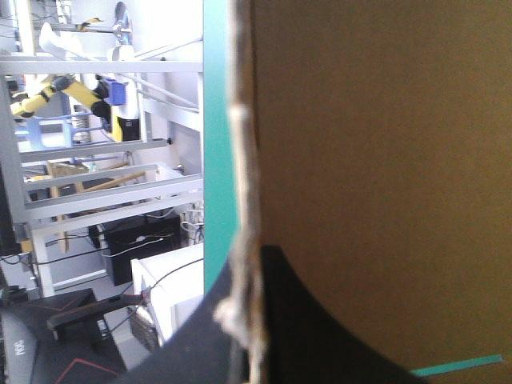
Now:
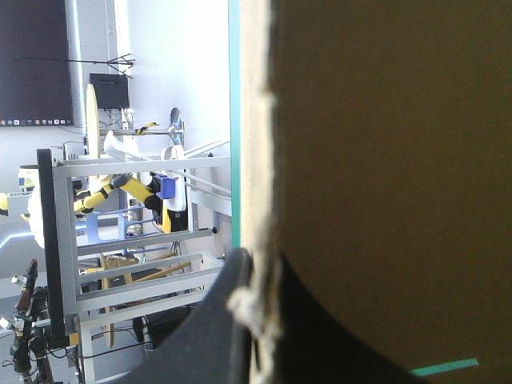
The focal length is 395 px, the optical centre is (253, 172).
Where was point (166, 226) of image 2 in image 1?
[117, 134]
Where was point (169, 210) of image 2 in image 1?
[119, 118]
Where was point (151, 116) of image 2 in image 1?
[92, 10]
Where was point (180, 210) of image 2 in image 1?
[131, 119]
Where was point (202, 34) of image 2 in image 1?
out of view
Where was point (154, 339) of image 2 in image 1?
[111, 246]
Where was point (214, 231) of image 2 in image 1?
[169, 142]
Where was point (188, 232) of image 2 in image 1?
[141, 142]
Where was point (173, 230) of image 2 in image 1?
[124, 139]
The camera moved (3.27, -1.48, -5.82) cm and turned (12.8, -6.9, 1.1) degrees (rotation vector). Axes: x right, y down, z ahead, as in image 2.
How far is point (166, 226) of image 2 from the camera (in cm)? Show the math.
Match in image 1: (117, 134)
Lens distortion: small
With the camera's turn undone = (117, 134) rotated by (-12.8, 6.9, -1.1) degrees = (168, 225)
Parallax in x = 168 − 166 = 2 px, too small to triangulate
Estimated depth ≈ 335.3 cm
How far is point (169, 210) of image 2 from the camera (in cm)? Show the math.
Match in image 1: (119, 118)
Lens distortion: small
With the camera's turn undone = (119, 118) rotated by (-12.8, 6.9, -1.1) degrees = (171, 209)
Parallax in x = 171 − 169 = 2 px, too small to triangulate
Estimated depth ≈ 333.5 cm
